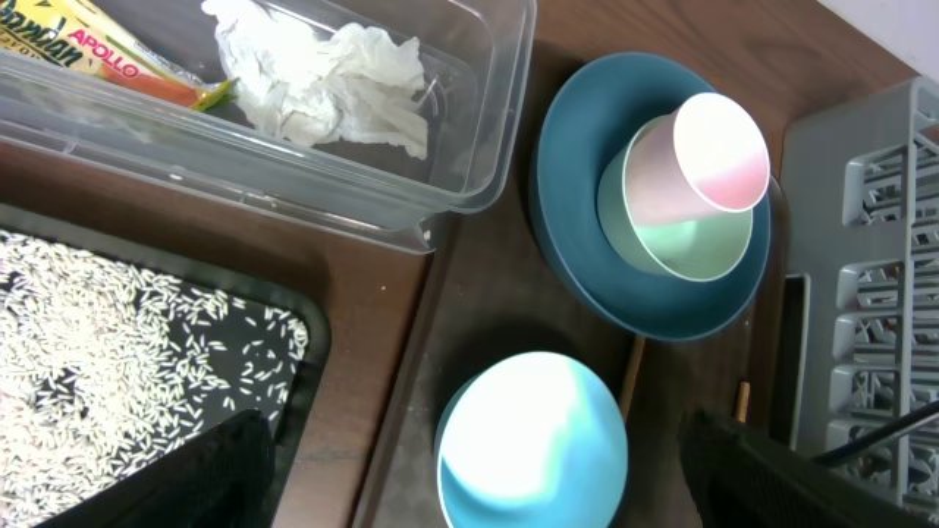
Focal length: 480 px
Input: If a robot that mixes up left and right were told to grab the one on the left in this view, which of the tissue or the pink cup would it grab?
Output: The pink cup.
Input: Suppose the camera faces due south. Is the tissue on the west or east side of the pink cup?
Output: East.
